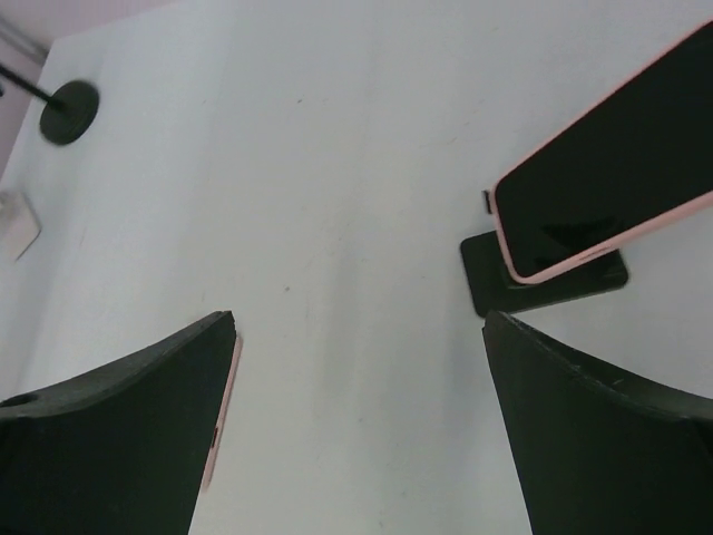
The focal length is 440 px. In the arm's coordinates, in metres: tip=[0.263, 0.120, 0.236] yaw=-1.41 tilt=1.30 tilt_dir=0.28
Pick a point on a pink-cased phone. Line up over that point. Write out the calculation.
Pink-cased phone: pixel (597, 251)
Where the gripper would land: (472, 390)
Offset right in the picture ≈ 0.091 m
Offset up in the picture ≈ 0.054 m
Picture right, in the arm's axes = (cos(yaw), sin(yaw)) = (cos(-1.41), sin(-1.41)) = (0.160, -0.987)
Picture up, in the arm's axes = (-sin(yaw), cos(yaw)) = (0.987, 0.160)
Move = offset right · picture right + offset up · picture up = 0.091 · (0.160, -0.987) + 0.054 · (0.987, 0.160) = (0.068, -0.081) m
New position = tip + move = (0.263, 0.120) + (0.068, -0.081) = (0.331, 0.039) m
Distance to move = √(0.068² + (-0.081)²) = 0.106 m
Lined up before the move (within 0.02 m)? 0.106 ≥ 0.02, so no
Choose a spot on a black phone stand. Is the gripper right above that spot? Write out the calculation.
Black phone stand: pixel (494, 290)
Where the gripper would land: (472, 390)
Offset right in the picture ≈ 0.025 m
Offset up in the picture ≈ 0.076 m
Picture right, in the arm's axes = (cos(yaw), sin(yaw)) = (cos(-1.41), sin(-1.41)) = (0.160, -0.987)
Picture up, in the arm's axes = (-sin(yaw), cos(yaw)) = (0.987, 0.160)
Move = offset right · picture right + offset up · picture up = 0.025 · (0.160, -0.987) + 0.076 · (0.987, 0.160) = (0.079, -0.013) m
New position = tip + move = (0.263, 0.120) + (0.079, -0.013) = (0.342, 0.107) m
Distance to move = √(0.079² + (-0.013)²) = 0.080 m
Lined up (within 0.02 m)? 0.080 ≥ 0.02, so no
